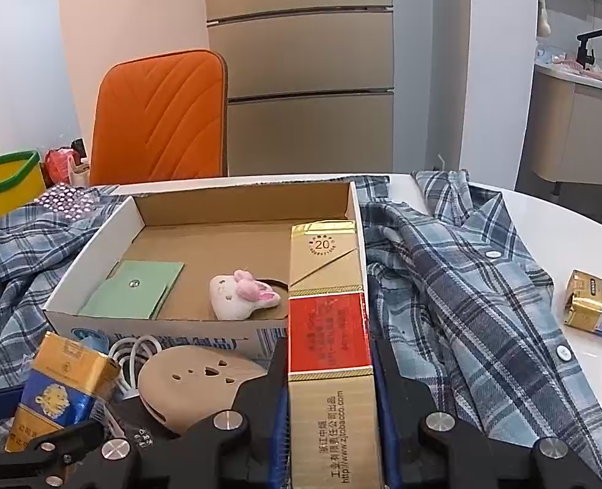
the spot at (65, 16) depth estimate (centimeters): 130
point-to-point distance the spot at (527, 66)–the spot at (65, 16) (centimeters): 197
the spot at (582, 136) depth estimate (centimeters): 105
the spot at (174, 165) camera depth (centimeters): 57
straight-line distance the spot at (251, 409) to the spot at (203, 411) (centimeters): 10
depth at the spot at (251, 409) (centimeters): 8
distant one of the spot at (287, 132), the spot at (203, 411): spot at (287, 132)
